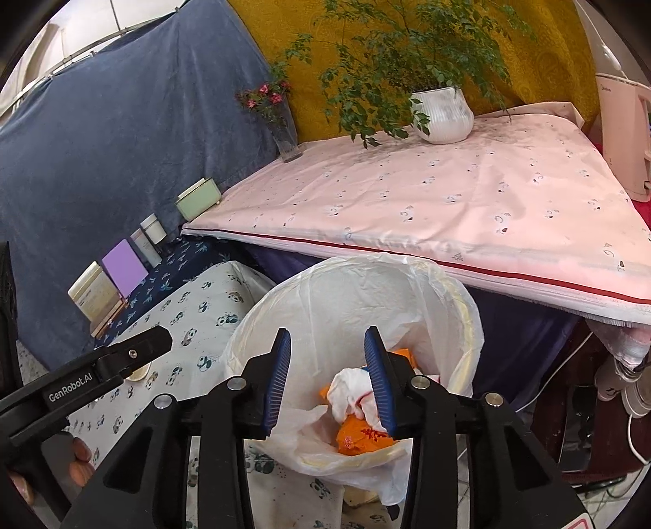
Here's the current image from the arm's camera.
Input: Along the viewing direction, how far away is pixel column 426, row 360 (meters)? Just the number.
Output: 0.327
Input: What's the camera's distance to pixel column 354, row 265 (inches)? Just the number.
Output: 12.5
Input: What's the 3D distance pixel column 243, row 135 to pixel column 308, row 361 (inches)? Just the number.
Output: 44.4
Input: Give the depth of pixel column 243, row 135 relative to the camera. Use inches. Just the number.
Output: 41.4
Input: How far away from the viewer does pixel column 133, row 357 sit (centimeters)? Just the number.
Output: 10.5
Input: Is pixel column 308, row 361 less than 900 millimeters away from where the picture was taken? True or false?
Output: True.
